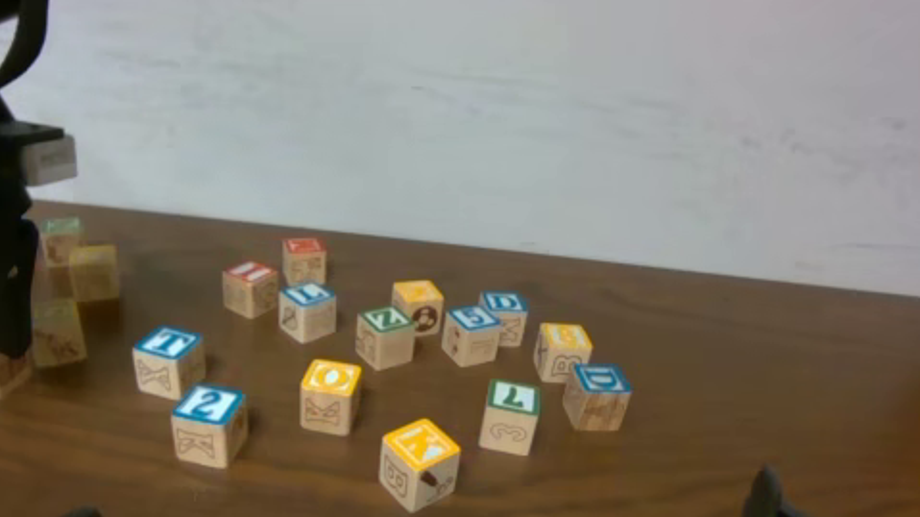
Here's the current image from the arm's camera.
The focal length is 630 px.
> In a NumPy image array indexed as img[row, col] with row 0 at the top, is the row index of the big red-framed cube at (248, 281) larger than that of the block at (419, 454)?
no
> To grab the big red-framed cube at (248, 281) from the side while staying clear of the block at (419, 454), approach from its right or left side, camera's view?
left
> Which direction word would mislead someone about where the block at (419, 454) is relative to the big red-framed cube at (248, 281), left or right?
left
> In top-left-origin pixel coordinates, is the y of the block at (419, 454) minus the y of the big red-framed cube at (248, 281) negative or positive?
positive
